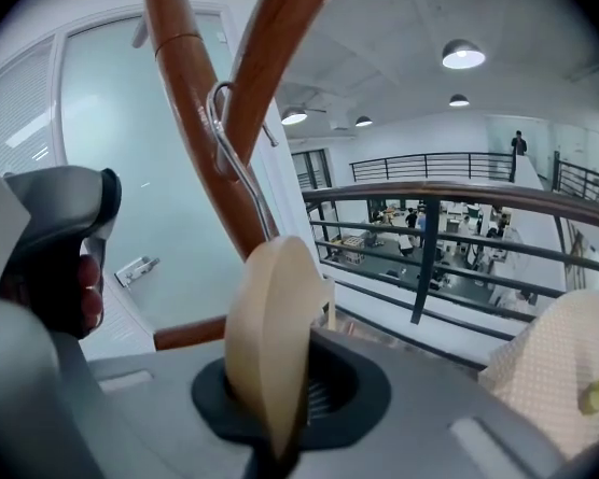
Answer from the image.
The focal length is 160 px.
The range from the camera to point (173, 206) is 68.0 centimeters.
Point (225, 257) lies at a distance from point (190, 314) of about 38.9 centimeters.
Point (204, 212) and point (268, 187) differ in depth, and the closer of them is point (204, 212).
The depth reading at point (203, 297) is 81.0 centimeters.
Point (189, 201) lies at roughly 73.2 centimeters from the camera.
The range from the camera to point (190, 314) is 75.4 centimeters.
